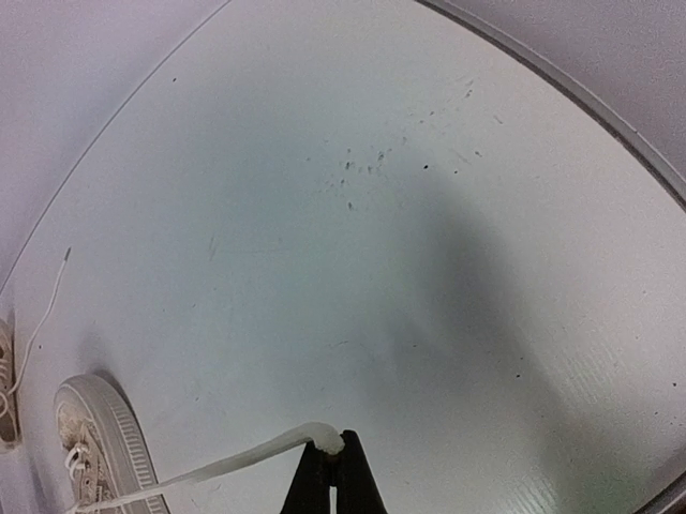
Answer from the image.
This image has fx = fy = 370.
[request] How much distance separates the camera from point (408, 259) (cm)? Roughly is fine.
[reply] Approx. 23cm
[request] Give the depth of point (639, 418) relative to the camera. Answer in cm. Roughly is fine.
[reply] Approx. 14cm
[request] I need to know: is point (564, 436) nearer the camera than point (117, 489) is? True or false?
[reply] True
